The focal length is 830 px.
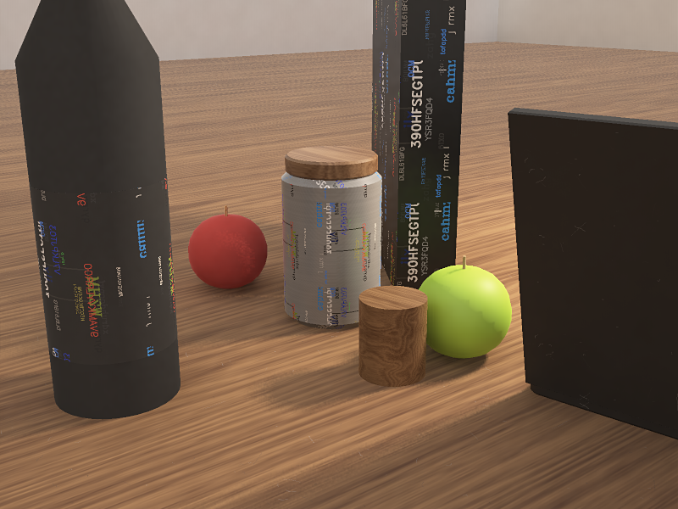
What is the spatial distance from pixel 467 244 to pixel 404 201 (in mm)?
205

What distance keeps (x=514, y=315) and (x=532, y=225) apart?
22.6 cm

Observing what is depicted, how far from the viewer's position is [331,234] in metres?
0.676

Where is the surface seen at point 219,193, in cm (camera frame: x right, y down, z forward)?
(-17.0, -8.6, 118.0)

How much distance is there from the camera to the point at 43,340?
0.686m

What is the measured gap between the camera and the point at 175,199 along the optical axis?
1.147 metres

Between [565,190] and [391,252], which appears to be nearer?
[565,190]

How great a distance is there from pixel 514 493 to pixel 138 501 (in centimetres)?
21.3

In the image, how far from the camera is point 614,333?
1.718 feet

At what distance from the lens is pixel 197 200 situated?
1142 millimetres

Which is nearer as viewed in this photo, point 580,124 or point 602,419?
point 580,124

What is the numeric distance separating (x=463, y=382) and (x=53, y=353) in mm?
288

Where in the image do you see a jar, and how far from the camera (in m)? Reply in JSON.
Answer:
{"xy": [330, 233], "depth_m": 0.676}

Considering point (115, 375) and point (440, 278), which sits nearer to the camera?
point (115, 375)

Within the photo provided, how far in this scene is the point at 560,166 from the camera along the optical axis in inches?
19.36

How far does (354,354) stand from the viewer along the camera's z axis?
65.8 cm

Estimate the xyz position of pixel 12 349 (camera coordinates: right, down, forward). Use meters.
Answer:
(-0.262, 0.076, 0.670)

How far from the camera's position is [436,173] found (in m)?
0.753
